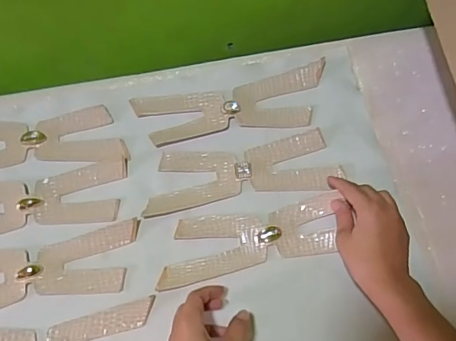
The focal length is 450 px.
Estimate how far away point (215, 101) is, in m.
0.552
